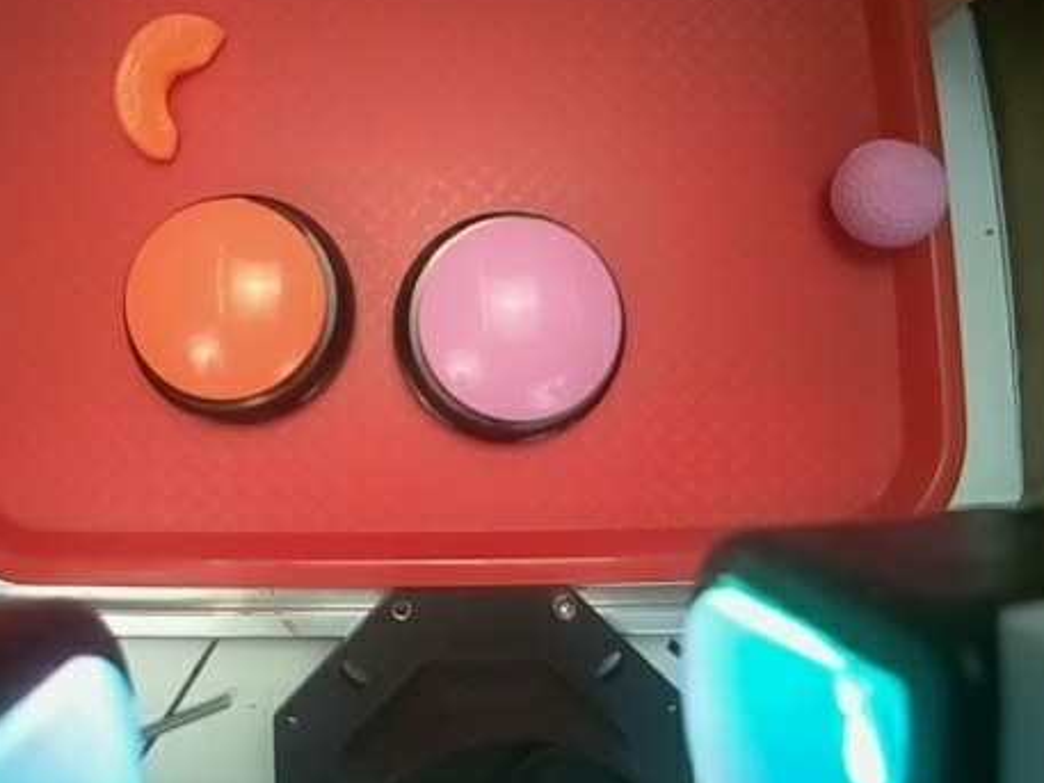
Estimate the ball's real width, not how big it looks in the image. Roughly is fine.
roughly 0.04m

